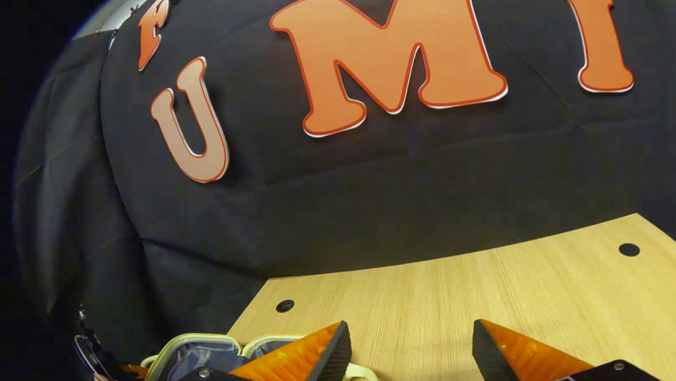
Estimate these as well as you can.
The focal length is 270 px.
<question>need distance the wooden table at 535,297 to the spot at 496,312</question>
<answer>3.6 in</answer>
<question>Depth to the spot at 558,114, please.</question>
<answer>14.0 in</answer>
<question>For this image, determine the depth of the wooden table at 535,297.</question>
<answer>15.5 in</answer>
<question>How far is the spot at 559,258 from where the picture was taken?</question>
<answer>17.8 in</answer>
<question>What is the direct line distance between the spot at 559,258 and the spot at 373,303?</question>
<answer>18.9 in</answer>
